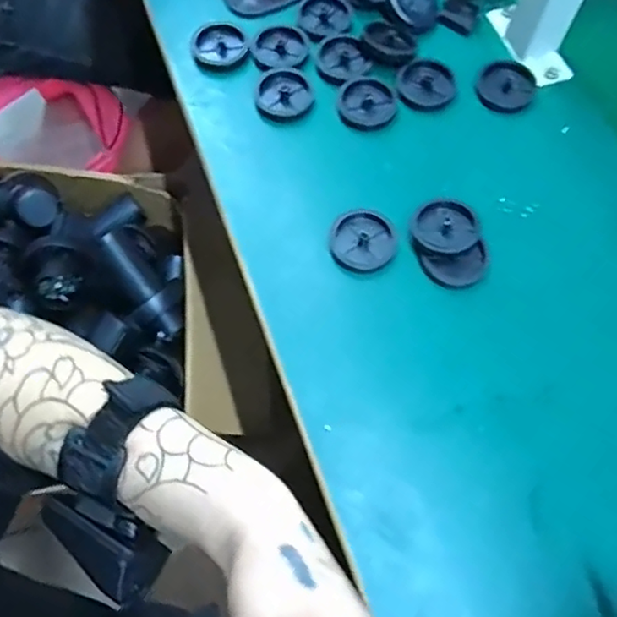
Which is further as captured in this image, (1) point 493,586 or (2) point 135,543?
(1) point 493,586

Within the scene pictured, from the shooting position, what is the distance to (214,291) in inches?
33.78

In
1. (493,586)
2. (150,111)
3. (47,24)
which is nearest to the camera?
(493,586)

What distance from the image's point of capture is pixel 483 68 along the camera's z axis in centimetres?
54.1

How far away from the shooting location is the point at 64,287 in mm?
749

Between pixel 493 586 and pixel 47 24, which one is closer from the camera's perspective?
pixel 493 586

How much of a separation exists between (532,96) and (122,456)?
18.31 inches

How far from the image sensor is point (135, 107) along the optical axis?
1060 millimetres

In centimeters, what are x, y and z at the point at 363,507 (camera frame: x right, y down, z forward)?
(3.7, 13.4, 39.9)

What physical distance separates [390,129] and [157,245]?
1.636ft

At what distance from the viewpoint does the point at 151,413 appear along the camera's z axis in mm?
279

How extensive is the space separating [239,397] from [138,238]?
290mm

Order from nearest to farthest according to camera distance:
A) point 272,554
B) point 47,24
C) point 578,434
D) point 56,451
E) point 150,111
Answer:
point 272,554 → point 56,451 → point 578,434 → point 47,24 → point 150,111

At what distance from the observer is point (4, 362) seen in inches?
11.35

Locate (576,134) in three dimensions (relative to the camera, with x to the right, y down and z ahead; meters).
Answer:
(0.234, -0.152, 0.519)

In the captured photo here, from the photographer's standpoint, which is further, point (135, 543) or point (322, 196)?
point (322, 196)

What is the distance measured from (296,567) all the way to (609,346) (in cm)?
33.3

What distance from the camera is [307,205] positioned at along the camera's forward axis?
49.6 centimetres

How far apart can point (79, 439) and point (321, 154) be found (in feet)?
1.08

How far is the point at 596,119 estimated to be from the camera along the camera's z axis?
0.53 m

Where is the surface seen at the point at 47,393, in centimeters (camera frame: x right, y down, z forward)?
(-12.4, 4.0, 28.2)

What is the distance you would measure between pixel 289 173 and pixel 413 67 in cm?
15.7

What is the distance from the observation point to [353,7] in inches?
22.27
